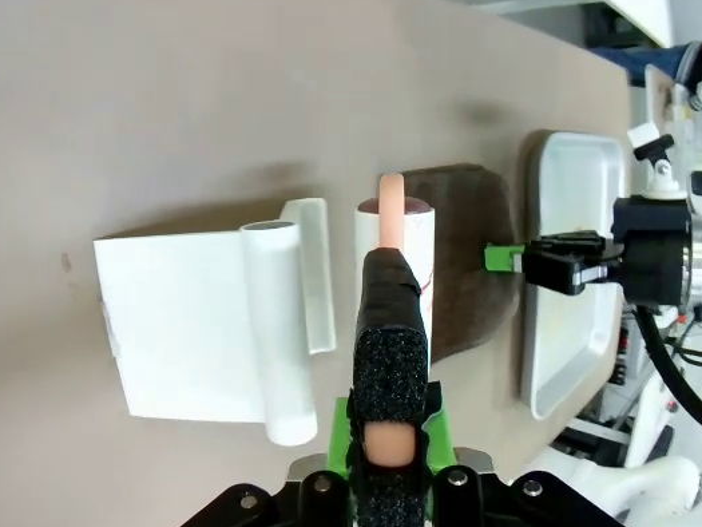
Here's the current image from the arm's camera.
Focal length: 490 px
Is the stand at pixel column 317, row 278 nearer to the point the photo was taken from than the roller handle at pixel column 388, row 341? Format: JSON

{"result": false}

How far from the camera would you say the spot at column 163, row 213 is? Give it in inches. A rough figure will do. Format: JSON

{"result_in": 10}

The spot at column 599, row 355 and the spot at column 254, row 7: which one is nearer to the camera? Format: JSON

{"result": "spot at column 254, row 7"}

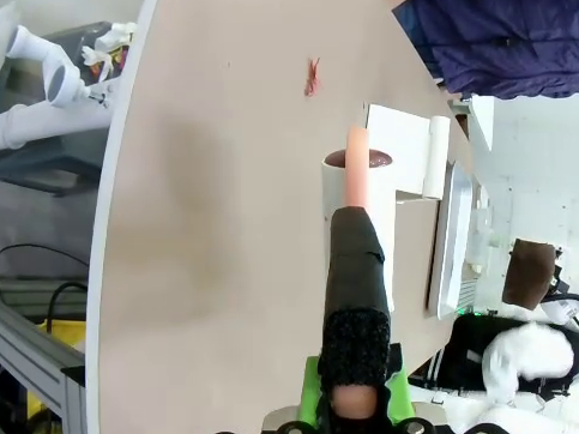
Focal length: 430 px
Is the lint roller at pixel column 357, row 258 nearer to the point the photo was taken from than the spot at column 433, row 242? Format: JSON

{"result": true}

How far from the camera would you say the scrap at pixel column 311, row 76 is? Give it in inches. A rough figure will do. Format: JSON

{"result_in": 16}

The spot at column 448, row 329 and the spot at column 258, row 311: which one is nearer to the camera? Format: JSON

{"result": "spot at column 258, row 311"}

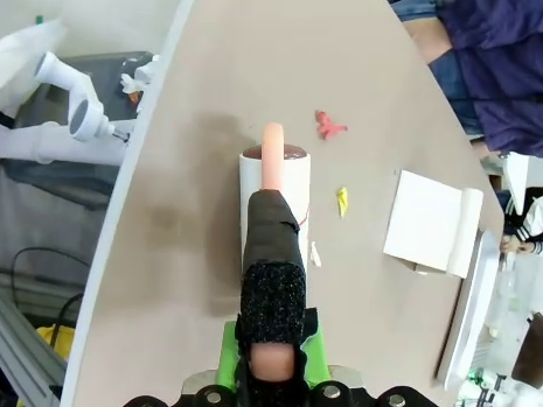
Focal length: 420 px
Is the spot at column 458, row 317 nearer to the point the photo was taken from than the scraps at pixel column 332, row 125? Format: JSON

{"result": false}

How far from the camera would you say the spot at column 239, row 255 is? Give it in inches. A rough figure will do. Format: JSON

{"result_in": 12}

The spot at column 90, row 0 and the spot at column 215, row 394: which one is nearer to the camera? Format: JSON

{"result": "spot at column 215, row 394"}

